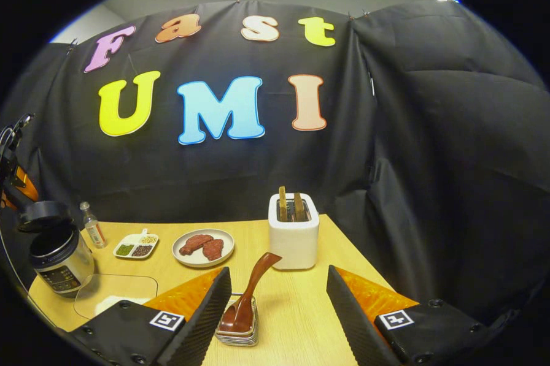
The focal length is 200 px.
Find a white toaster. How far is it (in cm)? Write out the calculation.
Position in the image: (293, 237)
Opposite edges: (269, 228), (318, 228)
Apparent size = 318 - 269 = 49 px
Real size: about 11.0 cm
Depth = focal length * real size / apparent size = 200 * 11.0 / 49 = 44.9 cm
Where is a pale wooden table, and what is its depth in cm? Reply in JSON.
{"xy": [302, 332], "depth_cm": 26.0}
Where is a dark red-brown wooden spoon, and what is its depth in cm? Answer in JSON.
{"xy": [259, 274], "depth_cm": 27.3}
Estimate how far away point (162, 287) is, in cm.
37.0
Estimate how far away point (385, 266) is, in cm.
75.4
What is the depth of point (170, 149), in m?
0.70
